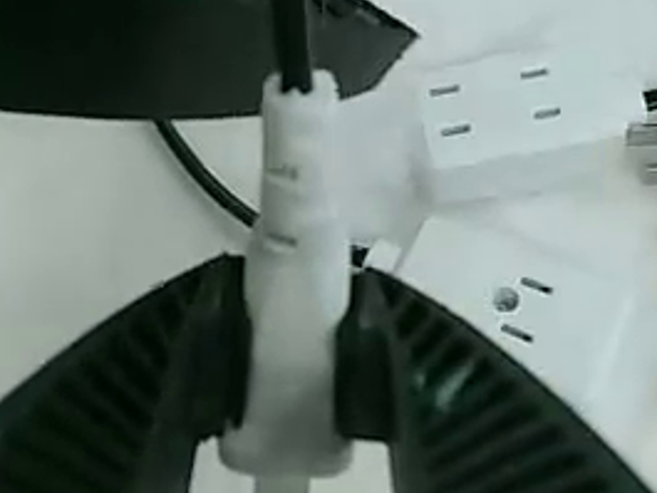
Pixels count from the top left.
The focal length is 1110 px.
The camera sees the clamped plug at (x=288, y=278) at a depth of 0.125 m.
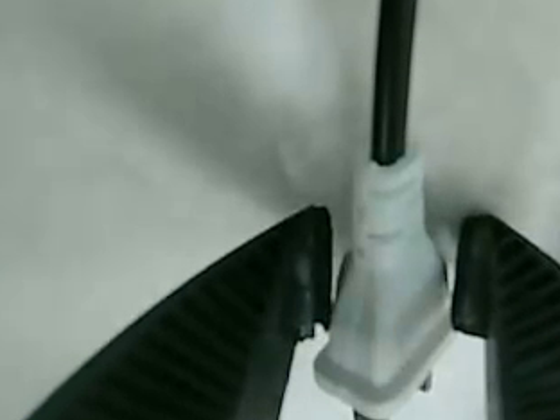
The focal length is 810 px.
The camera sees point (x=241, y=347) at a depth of 0.103 m.
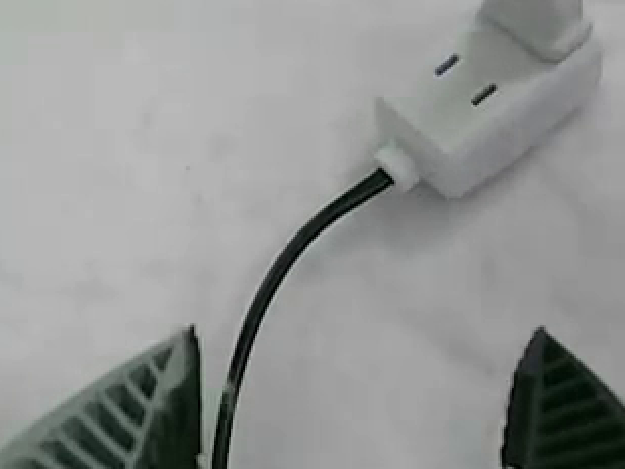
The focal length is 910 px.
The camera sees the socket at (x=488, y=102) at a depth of 0.204 m.
